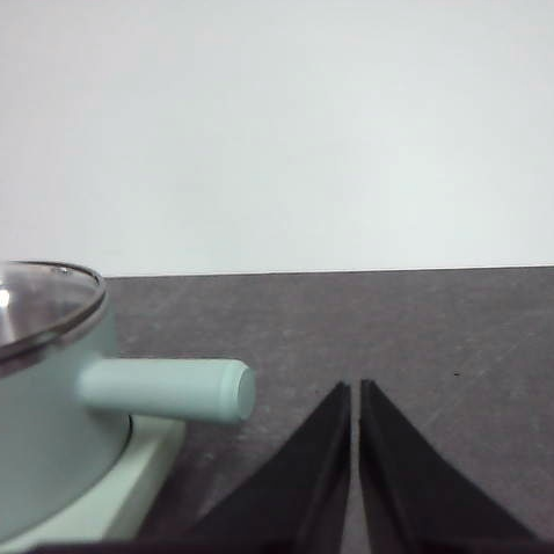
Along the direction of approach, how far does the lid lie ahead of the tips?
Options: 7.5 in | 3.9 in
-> 7.5 in
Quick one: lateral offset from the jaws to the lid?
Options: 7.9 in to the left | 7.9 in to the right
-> 7.9 in to the left
